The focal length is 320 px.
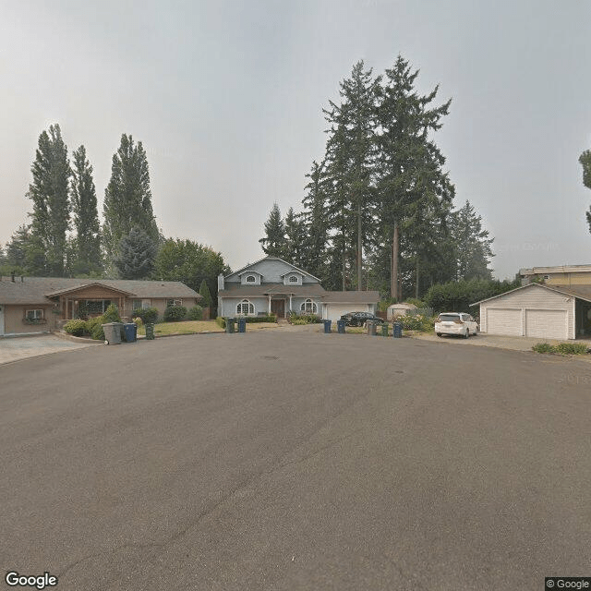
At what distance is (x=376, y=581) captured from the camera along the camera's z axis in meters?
2.71

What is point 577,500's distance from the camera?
12.6 feet

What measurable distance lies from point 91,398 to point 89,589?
255 inches

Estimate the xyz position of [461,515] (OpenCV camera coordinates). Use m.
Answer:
(1.87, 2.48, 3.55)

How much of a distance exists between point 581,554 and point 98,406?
8554 millimetres

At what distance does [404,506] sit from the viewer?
3701 millimetres

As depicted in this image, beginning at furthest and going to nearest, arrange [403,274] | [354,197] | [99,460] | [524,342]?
1. [403,274]
2. [354,197]
3. [524,342]
4. [99,460]

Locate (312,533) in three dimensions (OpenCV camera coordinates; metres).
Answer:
(0.18, 2.47, 3.27)

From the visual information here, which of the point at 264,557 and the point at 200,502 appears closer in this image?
the point at 264,557

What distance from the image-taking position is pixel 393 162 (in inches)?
1634

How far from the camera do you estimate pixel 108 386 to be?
917cm

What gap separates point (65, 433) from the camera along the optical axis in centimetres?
589

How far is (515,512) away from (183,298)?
1375 inches

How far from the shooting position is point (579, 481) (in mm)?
4246

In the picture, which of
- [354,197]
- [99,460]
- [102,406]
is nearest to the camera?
[99,460]

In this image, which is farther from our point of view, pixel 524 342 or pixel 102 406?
pixel 524 342

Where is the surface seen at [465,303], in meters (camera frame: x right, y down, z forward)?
(18.40, 0.85, 34.03)

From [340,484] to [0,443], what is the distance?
19.2 ft

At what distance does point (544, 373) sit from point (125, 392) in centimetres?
1361

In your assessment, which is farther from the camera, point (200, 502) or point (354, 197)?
point (354, 197)

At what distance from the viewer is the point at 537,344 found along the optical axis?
1652 cm

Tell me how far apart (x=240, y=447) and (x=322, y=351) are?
33.4 feet

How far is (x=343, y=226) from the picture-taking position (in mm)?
45688
